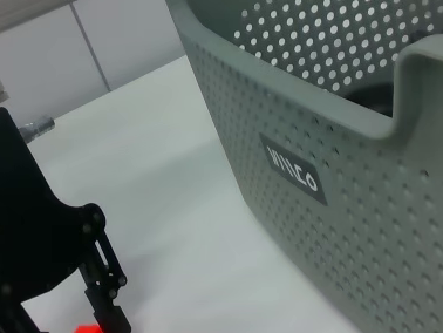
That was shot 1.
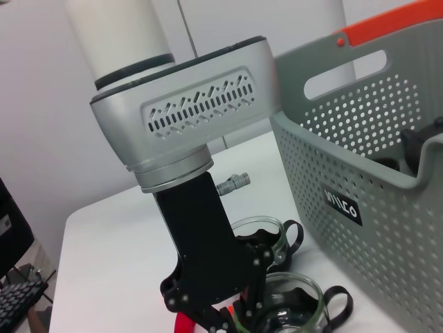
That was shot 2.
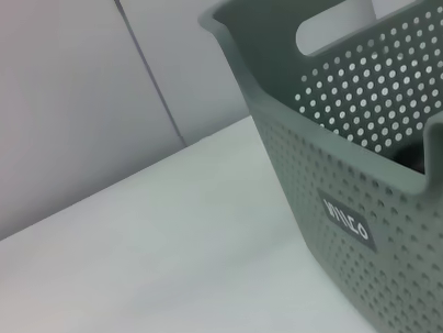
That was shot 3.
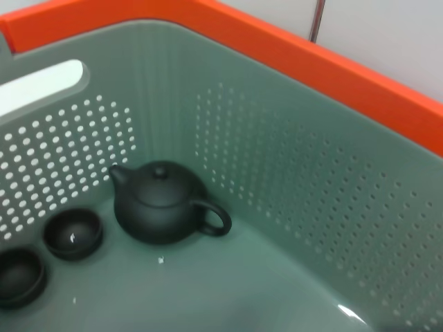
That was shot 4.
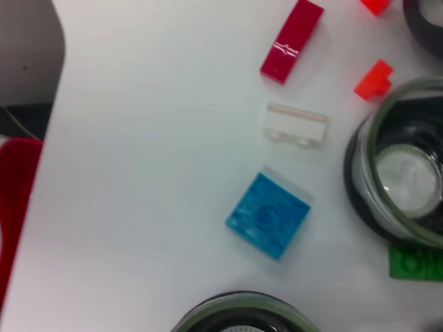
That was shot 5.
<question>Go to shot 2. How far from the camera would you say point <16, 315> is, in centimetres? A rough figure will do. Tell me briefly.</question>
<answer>87 centimeters.</answer>
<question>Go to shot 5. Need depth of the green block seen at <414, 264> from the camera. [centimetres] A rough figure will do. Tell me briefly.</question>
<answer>It's roughly 21 centimeters from the lens.</answer>
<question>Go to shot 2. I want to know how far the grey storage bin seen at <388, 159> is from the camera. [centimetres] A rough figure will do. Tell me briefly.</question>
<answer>53 centimeters from the camera.</answer>
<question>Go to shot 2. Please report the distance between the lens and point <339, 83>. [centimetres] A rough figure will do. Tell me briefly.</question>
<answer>The depth is 81 centimeters.</answer>
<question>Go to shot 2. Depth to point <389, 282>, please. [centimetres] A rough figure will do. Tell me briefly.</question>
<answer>Depth: 33 centimeters.</answer>
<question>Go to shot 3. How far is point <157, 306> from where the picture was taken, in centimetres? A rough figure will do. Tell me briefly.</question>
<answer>About 52 centimeters from the camera.</answer>
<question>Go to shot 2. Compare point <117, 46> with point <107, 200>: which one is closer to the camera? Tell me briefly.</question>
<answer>It looks like point <117, 46> is nearer.</answer>
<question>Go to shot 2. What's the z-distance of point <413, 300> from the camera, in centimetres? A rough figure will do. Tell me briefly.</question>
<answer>The depth is 31 centimeters.</answer>
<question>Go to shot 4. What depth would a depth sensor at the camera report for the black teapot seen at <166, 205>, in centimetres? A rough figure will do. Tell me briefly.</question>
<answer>35 centimeters from the camera.</answer>
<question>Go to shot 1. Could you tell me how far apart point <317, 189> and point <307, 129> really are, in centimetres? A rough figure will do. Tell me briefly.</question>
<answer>4 centimeters</answer>
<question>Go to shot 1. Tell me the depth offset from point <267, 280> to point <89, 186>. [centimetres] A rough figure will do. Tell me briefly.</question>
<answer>Point <89, 186> is farther by 17 centimeters.</answer>
